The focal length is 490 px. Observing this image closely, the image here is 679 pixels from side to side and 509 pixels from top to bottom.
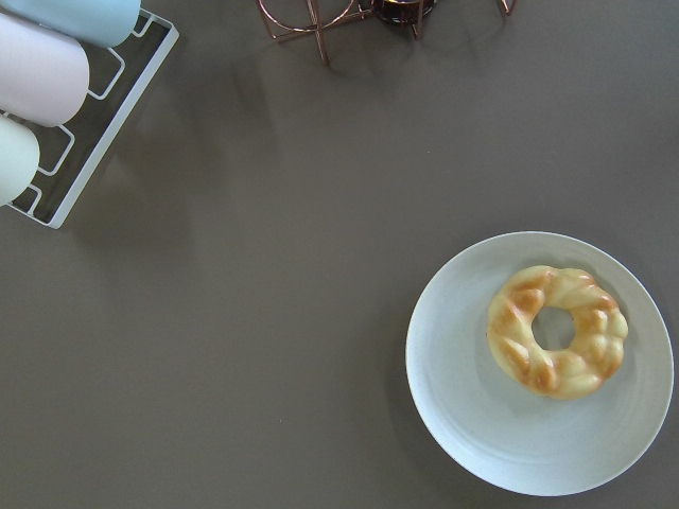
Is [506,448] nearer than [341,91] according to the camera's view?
Yes

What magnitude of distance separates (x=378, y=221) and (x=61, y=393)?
319mm

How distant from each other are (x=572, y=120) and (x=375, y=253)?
21.3cm

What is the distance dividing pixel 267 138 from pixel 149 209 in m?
0.13

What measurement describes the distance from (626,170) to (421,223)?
18.3 centimetres

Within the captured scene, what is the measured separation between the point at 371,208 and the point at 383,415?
178 millimetres

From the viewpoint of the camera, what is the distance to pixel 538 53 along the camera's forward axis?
454mm

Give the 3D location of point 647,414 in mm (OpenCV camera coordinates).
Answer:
(239, 122, 382)

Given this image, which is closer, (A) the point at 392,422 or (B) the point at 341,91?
(A) the point at 392,422

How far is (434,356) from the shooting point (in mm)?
410

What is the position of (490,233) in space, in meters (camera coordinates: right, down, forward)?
(0.131, -0.021, 0.429)

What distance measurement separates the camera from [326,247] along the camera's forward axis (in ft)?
1.44

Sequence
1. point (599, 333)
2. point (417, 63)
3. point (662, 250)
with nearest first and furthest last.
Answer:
point (599, 333), point (662, 250), point (417, 63)

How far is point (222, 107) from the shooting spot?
1.549ft

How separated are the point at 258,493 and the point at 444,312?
0.21 m

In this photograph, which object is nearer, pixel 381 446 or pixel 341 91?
pixel 381 446

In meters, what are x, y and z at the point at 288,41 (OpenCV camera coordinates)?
(-0.050, -0.209, 0.479)

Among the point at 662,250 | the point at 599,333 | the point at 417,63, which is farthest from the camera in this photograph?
the point at 417,63

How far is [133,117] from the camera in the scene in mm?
478

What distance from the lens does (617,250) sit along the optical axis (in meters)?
0.42

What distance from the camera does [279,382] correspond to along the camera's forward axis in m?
0.42

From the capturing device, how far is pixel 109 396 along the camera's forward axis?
1.410ft

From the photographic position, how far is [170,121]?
18.66 inches
